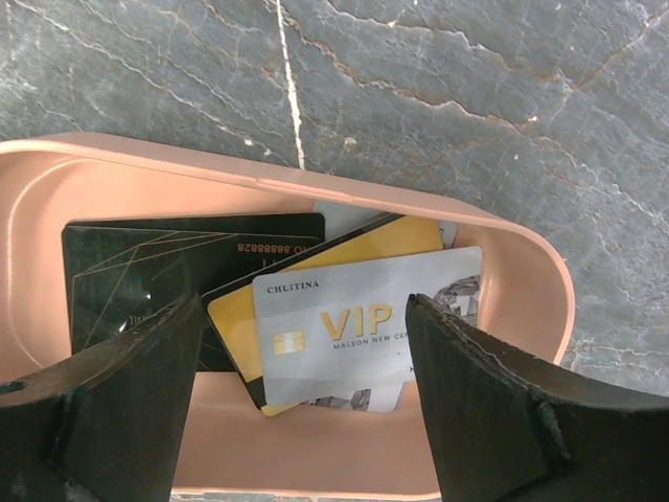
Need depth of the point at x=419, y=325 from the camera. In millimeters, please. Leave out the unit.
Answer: 133
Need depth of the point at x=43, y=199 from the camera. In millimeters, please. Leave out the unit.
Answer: 136
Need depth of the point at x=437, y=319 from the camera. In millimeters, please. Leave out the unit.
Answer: 120
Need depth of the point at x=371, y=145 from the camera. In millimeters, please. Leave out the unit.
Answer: 160
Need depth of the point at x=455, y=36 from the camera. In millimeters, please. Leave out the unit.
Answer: 154
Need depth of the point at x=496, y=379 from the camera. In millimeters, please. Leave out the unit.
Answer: 82
